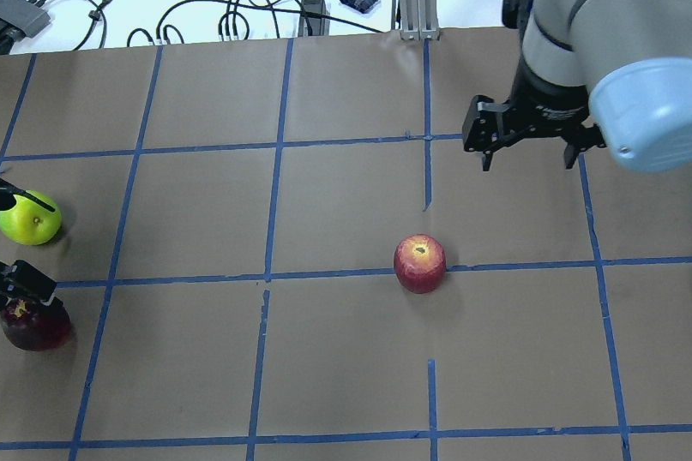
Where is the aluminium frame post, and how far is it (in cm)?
(414, 11), 100.7 cm
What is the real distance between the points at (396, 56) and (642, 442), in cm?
73.8
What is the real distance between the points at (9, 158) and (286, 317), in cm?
58.3
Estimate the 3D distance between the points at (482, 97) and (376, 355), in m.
0.402
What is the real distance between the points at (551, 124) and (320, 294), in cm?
45.7
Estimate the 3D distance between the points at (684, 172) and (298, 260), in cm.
60.9
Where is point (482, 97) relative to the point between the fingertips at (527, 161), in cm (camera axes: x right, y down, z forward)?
-6.1, -4.3, -9.5
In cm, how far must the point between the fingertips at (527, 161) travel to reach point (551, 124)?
12.8
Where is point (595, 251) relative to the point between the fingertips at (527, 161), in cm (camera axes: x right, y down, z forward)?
14.0, 9.0, 21.6
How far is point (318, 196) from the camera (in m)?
0.946
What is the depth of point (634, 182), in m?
0.926
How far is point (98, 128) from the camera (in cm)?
103.5
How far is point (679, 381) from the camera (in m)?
0.797
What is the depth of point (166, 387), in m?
0.831
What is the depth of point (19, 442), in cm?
80.7
